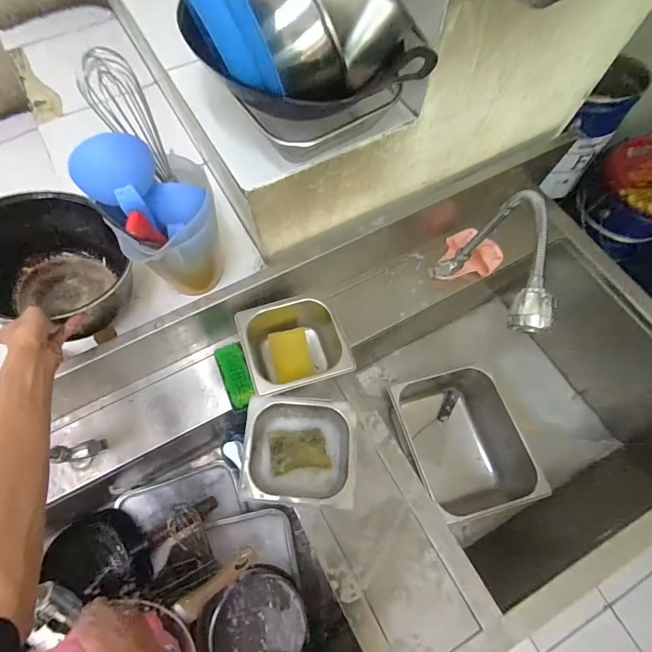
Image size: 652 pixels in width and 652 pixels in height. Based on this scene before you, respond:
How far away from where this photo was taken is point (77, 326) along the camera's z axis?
497mm

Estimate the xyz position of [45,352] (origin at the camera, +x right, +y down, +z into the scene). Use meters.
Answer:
(-0.347, 0.034, 0.407)

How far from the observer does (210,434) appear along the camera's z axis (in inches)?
35.23

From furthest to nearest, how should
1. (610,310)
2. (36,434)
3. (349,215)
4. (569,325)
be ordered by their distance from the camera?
(569,325) → (610,310) → (349,215) → (36,434)

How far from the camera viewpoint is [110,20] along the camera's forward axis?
101.0 centimetres

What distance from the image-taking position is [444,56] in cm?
52.0

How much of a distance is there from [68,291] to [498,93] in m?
0.822

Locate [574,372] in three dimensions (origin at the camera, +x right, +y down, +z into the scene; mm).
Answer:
(680, 136, 1055)

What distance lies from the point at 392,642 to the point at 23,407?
0.623 m

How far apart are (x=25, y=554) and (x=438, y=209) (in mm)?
965

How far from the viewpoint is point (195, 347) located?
70.1cm

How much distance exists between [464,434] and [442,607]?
493 millimetres

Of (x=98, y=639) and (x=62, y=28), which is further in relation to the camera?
(x=62, y=28)

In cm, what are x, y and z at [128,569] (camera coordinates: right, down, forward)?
(-44.3, 54.7, 73.0)

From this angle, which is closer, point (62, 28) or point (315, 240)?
point (315, 240)

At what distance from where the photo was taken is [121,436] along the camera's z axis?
63.7cm

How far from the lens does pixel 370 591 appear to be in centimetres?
57.1

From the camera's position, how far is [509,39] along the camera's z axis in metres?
0.567

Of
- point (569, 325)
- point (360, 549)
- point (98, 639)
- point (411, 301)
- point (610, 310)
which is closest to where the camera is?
point (98, 639)

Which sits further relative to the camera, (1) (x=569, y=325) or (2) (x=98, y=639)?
(1) (x=569, y=325)

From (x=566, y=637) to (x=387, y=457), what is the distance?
1372mm

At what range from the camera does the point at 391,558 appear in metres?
0.593

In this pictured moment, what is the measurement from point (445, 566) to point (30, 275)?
875mm
